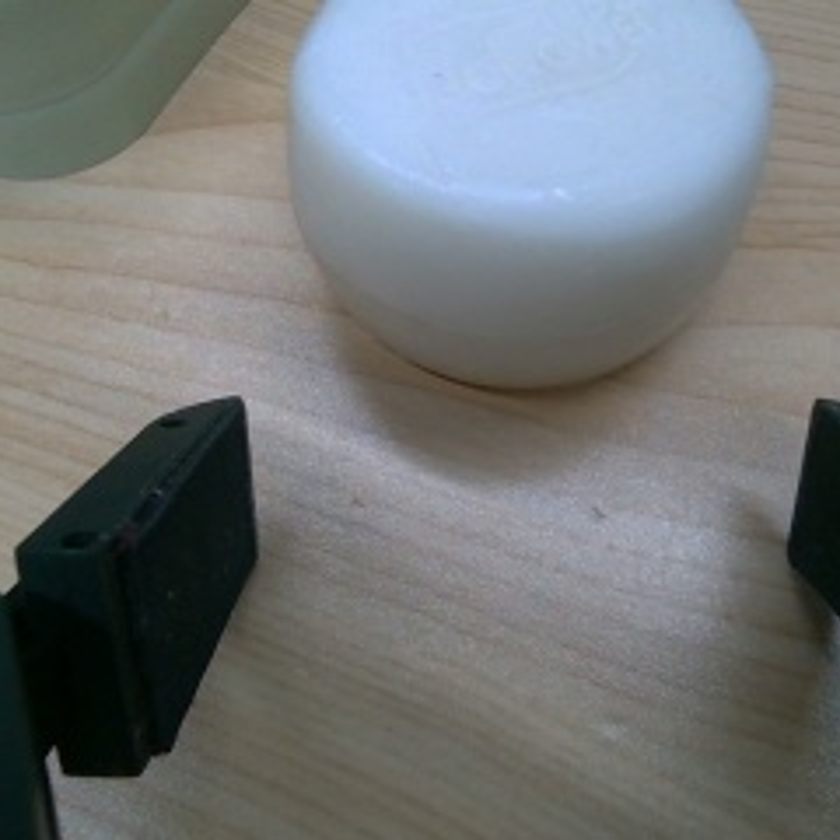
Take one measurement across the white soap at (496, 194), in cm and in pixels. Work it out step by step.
Actual size ≈ 5.9 cm
Edges: (292, 194), (754, 194)
Size in the image = 754 - 292 = 462 px
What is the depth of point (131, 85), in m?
0.135
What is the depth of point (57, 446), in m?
0.113
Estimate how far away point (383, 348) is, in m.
0.120
